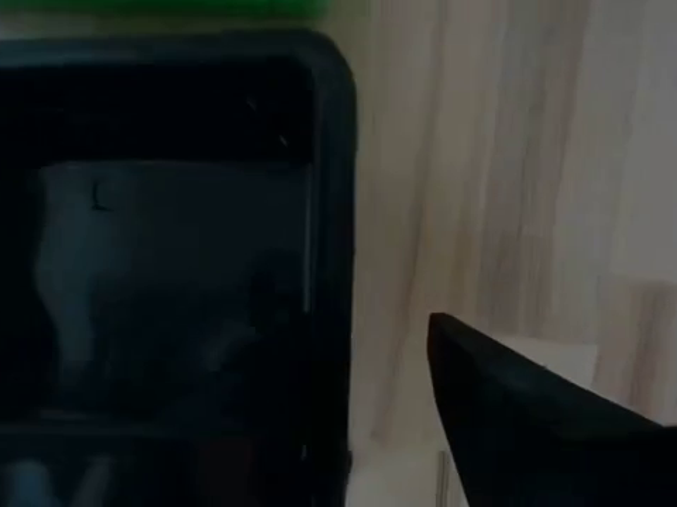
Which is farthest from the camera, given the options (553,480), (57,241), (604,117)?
(57,241)

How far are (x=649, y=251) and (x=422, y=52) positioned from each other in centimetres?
10.5

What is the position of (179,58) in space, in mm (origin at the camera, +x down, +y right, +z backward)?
(-47, -38, -110)

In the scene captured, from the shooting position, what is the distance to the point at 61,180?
176 millimetres

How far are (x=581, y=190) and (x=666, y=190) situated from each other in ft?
0.091

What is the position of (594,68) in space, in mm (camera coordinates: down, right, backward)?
(-63, 87, -156)

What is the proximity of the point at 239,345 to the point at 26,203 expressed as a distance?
0.101 metres

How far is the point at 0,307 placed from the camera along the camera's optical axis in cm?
18.2

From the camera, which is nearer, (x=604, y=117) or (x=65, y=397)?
(x=604, y=117)

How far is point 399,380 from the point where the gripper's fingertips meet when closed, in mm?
70

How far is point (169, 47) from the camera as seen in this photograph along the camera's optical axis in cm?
11.0

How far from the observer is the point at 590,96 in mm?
156

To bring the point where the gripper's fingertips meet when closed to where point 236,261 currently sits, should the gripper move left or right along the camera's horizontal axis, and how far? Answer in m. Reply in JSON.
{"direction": "left", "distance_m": 0.048}

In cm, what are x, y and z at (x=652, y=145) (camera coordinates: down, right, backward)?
(-3.7, 10.7, -15.5)

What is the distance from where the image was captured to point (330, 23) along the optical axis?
0.166 m

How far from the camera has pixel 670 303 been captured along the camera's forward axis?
158 millimetres

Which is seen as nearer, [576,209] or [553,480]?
[553,480]

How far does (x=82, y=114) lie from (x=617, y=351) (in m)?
0.195

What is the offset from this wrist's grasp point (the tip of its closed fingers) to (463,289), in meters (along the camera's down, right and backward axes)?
(-0.007, 0.036, -0.057)

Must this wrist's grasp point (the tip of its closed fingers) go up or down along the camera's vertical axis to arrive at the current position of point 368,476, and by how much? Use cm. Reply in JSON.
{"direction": "down", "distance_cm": 6.7}

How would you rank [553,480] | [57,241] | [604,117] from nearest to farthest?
[553,480] < [604,117] < [57,241]

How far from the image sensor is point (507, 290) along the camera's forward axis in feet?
0.540

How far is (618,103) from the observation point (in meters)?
0.155

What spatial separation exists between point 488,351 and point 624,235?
0.353ft

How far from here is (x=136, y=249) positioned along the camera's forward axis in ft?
0.576

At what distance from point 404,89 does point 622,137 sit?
7.7 cm

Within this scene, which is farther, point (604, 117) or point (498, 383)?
point (604, 117)
